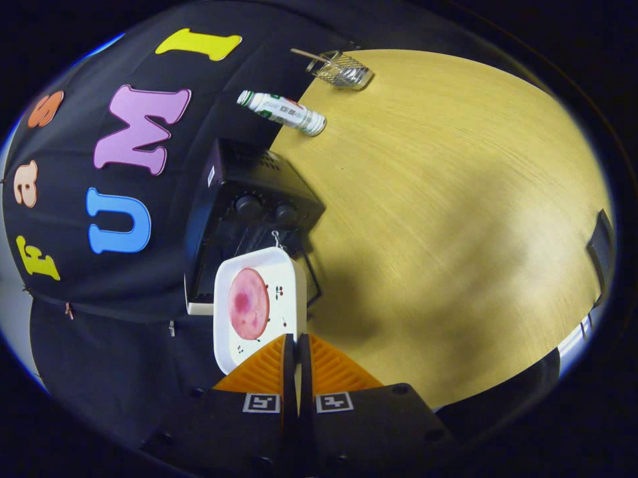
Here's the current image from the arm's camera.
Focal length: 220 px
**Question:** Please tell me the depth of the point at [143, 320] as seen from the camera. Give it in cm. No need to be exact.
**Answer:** 70

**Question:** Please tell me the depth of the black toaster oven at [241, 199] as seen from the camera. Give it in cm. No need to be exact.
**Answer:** 28

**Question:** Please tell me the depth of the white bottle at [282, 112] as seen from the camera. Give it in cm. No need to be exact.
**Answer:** 36

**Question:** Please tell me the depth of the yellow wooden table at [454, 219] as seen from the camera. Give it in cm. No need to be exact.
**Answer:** 21

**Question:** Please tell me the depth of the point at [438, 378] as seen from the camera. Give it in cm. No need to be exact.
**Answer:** 18

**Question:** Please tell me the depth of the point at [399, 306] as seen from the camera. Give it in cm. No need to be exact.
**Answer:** 25

